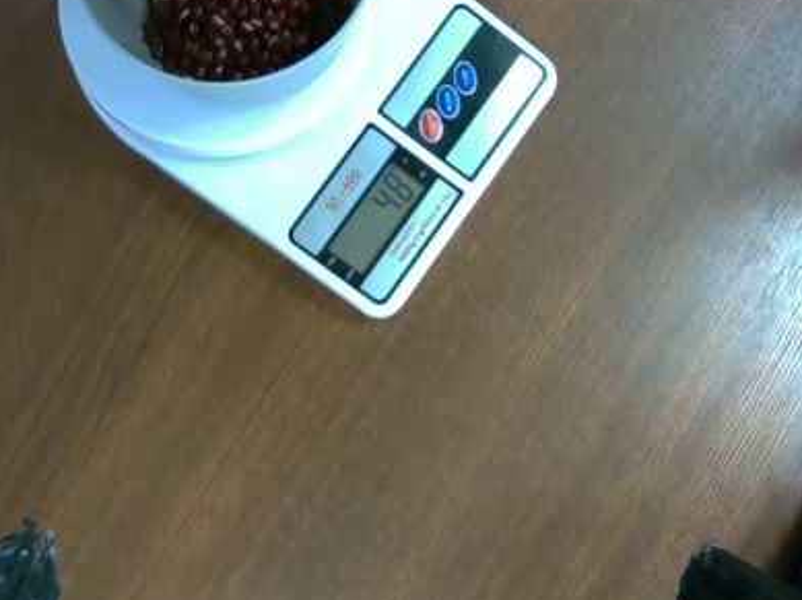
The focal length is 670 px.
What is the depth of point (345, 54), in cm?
30.2
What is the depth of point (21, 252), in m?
0.33
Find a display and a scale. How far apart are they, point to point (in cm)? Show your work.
Display: pixel (380, 215), depth: about 31.5 cm
Scale: pixel (351, 165), depth: about 31.4 cm
Difference across the image: about 2.7 cm
Depth difference = 31.5 - 31.4 = 0.1 cm
Total distance = sqrt(difference across the image^2 + depth difference^2) = sqrt(2.7^2 + 0.1^2) = 2.7 cm
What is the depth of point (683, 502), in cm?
32.3
